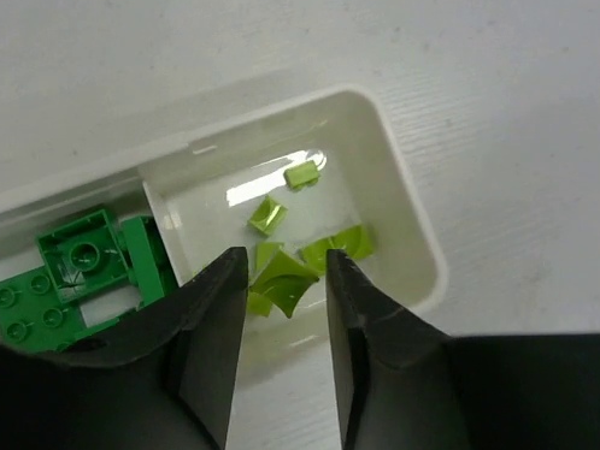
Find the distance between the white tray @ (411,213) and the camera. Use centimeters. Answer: 19.2 cm
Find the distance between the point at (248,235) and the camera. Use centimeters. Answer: 23.8 cm
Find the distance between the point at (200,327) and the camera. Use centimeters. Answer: 9.6 cm
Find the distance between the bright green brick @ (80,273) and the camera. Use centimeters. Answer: 20.8 cm
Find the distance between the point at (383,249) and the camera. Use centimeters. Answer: 23.4 cm
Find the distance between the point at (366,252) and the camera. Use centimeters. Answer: 23.6 cm
